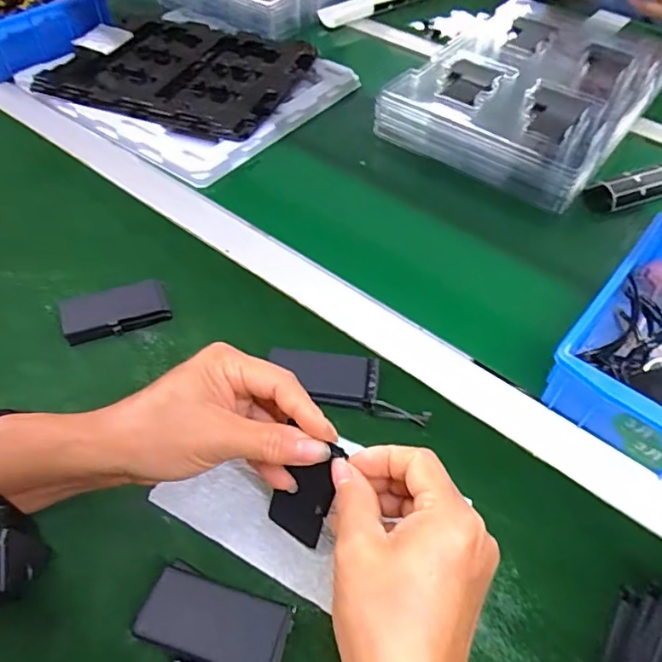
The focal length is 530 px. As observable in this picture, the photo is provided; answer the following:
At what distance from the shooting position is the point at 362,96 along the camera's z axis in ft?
2.112

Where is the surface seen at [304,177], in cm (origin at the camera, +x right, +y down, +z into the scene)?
(-3.1, -17.8, 61.4)

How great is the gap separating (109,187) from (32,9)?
0.880 ft

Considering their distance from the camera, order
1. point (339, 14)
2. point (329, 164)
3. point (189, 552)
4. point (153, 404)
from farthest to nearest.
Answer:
point (339, 14), point (329, 164), point (189, 552), point (153, 404)

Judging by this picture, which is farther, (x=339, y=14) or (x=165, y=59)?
(x=339, y=14)

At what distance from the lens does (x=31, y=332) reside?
1.350 feet

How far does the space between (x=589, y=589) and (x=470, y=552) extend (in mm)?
145

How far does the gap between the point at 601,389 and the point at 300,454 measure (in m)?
0.198

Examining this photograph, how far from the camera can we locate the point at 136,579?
12.12 inches

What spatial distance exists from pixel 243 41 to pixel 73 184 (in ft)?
0.957

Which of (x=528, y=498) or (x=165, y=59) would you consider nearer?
(x=528, y=498)

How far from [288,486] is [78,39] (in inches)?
23.81

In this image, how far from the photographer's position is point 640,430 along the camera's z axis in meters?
0.337

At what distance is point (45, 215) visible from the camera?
19.39 inches

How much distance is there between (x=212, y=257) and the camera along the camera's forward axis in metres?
0.473

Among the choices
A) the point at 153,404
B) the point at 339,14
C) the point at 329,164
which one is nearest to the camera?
the point at 153,404

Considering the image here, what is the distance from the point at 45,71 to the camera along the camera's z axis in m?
0.606

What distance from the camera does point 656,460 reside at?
344mm

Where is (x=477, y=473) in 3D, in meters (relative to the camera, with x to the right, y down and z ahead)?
(0.098, 0.095, 0.353)

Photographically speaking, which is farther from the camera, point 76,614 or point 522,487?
point 522,487

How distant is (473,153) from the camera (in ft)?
1.861

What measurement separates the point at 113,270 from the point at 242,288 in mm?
112

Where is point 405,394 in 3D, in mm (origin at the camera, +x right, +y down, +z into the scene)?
(54, 46, 382)
